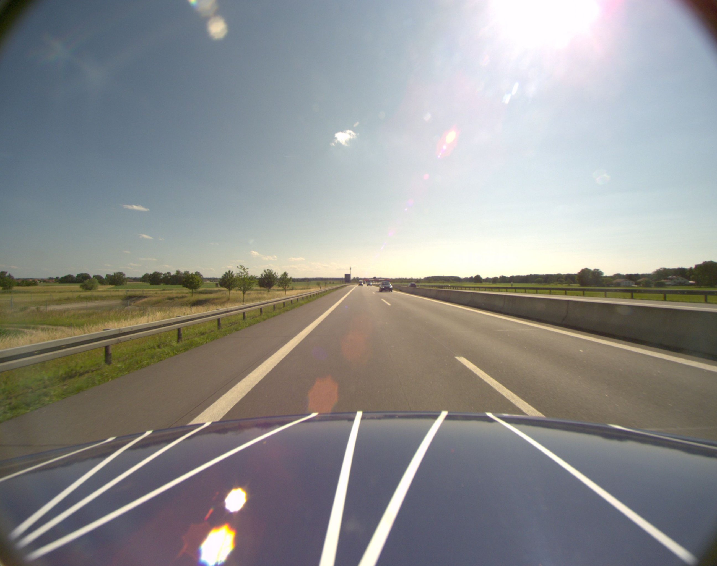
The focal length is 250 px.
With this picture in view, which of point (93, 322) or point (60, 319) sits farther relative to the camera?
point (60, 319)

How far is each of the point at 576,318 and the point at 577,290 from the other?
814 inches

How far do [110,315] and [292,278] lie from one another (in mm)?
27747

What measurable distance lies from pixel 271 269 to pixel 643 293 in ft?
204

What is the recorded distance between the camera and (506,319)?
10.2 m

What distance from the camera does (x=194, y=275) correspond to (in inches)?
2127

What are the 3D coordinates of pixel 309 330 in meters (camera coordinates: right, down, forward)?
(-1.77, 1.60, 8.93)

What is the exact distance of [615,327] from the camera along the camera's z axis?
6.39 m

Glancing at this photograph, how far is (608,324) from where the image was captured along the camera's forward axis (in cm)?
657

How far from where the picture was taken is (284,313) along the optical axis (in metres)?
14.2

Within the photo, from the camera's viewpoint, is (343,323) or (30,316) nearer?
(343,323)

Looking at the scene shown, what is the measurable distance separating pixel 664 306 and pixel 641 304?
128 centimetres

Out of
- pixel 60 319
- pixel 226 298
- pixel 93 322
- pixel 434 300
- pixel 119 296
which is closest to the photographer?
pixel 434 300

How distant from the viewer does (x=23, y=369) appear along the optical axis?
3.63 meters

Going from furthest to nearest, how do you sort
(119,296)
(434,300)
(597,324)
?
1. (119,296)
2. (434,300)
3. (597,324)

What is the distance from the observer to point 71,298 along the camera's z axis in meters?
55.1

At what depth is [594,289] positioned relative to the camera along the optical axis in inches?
842

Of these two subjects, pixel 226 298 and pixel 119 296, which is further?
pixel 119 296

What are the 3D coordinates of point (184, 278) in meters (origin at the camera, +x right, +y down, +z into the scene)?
(-37.30, -1.63, 53.71)

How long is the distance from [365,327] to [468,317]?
15.7ft

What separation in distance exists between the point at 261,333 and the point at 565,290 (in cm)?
2824

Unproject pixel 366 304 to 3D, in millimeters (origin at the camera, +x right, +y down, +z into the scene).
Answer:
(495, 1381, 19079)

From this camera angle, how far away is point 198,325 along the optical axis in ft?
24.4
